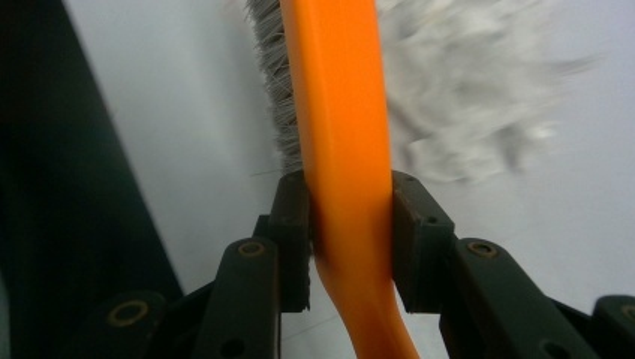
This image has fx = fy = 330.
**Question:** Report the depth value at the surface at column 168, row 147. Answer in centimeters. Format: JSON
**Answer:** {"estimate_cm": 18.2}

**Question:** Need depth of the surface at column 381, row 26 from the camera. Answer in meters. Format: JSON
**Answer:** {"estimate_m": 0.192}

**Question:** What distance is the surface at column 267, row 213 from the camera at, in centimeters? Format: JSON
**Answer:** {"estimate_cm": 18.2}

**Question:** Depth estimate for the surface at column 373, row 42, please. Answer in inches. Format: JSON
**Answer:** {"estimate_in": 3.2}

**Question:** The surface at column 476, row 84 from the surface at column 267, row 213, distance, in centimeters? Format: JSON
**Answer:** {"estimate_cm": 14.2}

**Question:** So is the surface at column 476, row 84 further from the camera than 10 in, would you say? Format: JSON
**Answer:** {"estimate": false}

